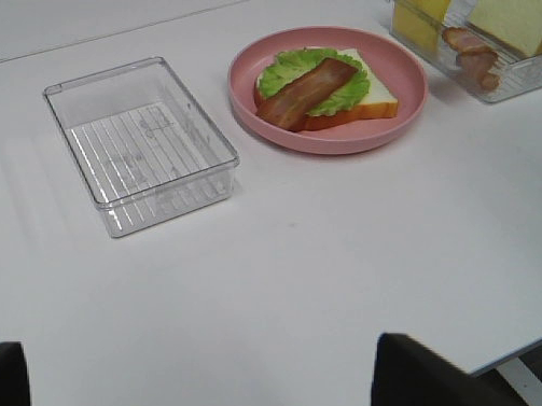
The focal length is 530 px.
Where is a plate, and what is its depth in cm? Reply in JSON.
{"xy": [394, 65], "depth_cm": 59.4}
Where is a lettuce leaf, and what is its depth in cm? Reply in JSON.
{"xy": [293, 64], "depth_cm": 59.0}
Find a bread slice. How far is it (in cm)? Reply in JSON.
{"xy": [377, 105], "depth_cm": 54.7}
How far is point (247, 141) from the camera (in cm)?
55.1
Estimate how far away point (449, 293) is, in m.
0.418
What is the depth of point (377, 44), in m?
0.610
